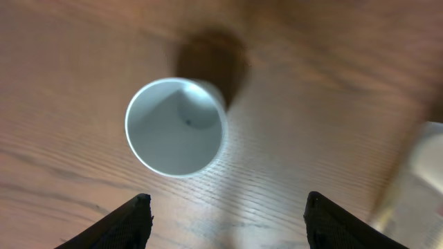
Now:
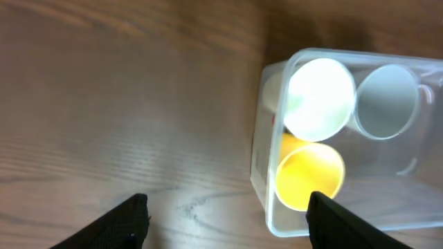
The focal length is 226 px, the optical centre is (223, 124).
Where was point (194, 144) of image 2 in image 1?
[295, 188]
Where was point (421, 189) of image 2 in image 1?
out of view
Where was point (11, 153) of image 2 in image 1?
[126, 164]
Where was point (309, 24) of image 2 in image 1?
out of view
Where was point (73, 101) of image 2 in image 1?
[183, 127]
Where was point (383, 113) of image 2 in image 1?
out of view
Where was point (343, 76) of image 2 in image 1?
out of view
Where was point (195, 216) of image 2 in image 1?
out of view
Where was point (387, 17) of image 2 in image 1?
out of view
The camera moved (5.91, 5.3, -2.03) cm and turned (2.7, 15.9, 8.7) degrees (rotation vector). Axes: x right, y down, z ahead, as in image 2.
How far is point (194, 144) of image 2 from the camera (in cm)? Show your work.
Match in image 1: (295, 188)
Lens distortion: small
With the camera's turn undone = (295, 188) rotated by (-2.7, -15.9, -8.7) degrees = (240, 189)
Shift in x = 240 - 194 = 46 px
Pixels from centre = 240 - 223 = 17 px
Depth = (focal length × move right - pixels from centre × move ahead) / shift = (226 × 5.91 - 17 × (-2.03)) / 46 = (1335.66 - (-34.51)) / 46 = 1370.17 / 46 = 29.8 cm
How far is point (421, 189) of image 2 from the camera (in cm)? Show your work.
Match in image 1: out of view, so can't triangulate
Estimated depth ≈ 38.7 cm
